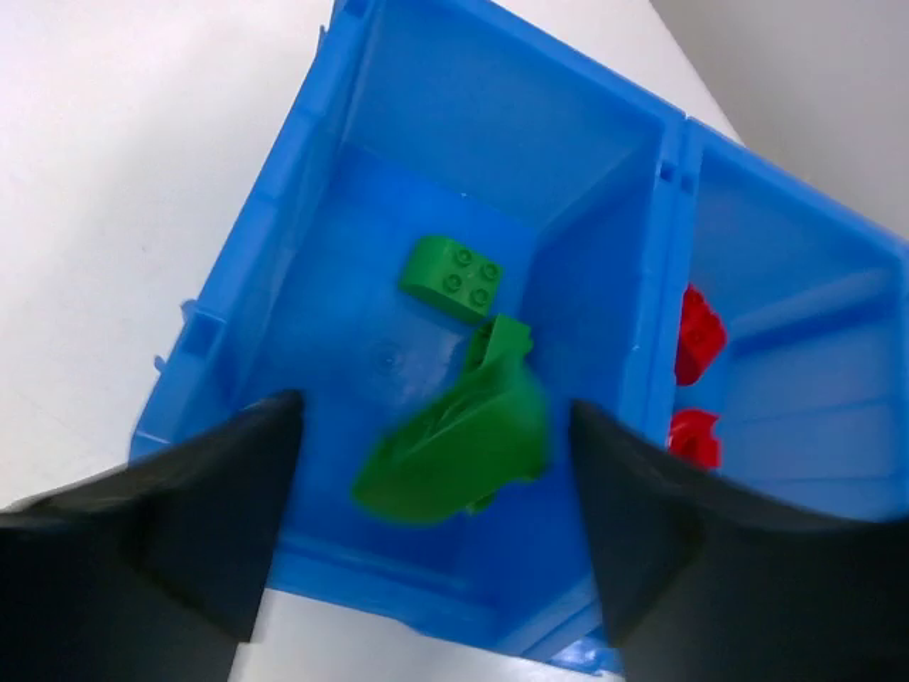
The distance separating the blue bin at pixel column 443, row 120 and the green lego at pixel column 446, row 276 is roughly 0.08 meters.
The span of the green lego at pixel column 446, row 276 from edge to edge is 0.05 meters.
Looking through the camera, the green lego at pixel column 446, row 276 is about 0.28 meters away.
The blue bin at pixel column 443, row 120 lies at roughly 0.27 meters from the camera.
